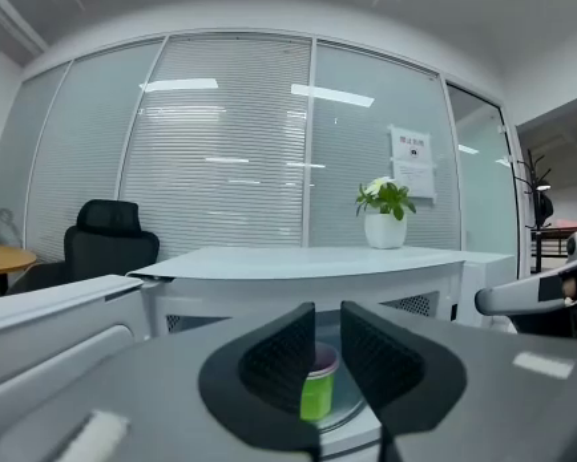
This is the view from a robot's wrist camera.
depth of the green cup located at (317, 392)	0.20 m
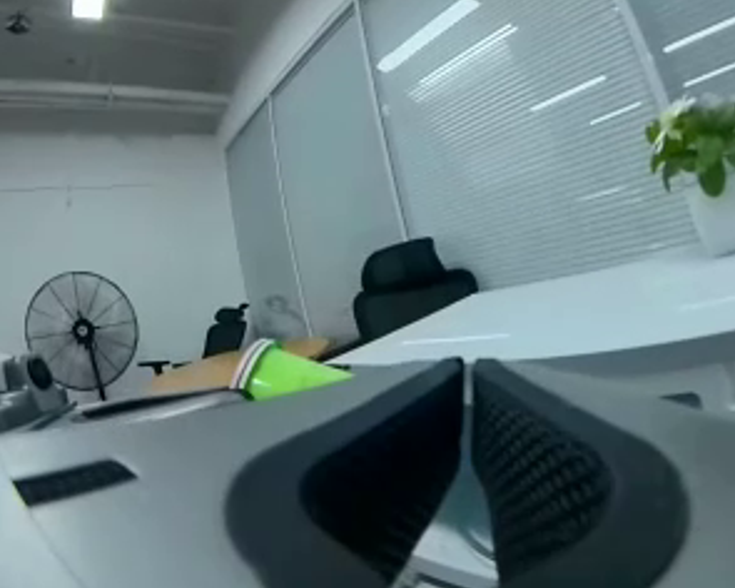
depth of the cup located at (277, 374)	0.21 m
